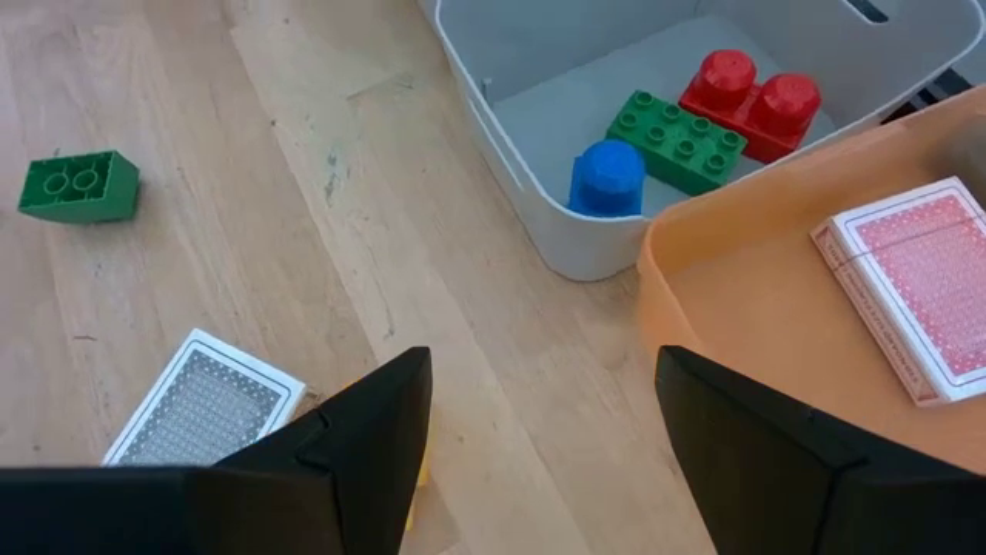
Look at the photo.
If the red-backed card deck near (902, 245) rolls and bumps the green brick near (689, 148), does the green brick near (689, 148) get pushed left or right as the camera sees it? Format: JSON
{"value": "left"}
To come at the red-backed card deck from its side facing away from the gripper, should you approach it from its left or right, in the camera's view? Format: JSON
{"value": "right"}
